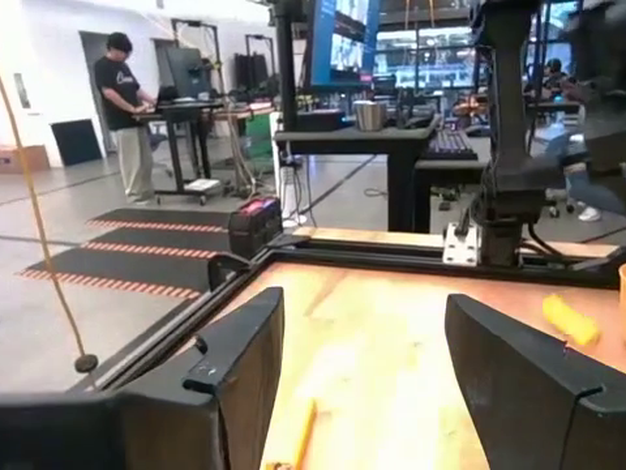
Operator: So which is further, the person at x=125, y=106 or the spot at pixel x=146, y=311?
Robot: The person at x=125, y=106, it's more distant.
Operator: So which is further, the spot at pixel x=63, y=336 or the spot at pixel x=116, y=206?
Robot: The spot at pixel x=116, y=206, it's more distant.
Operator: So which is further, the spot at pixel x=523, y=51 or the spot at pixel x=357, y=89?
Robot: The spot at pixel x=357, y=89, it's more distant.
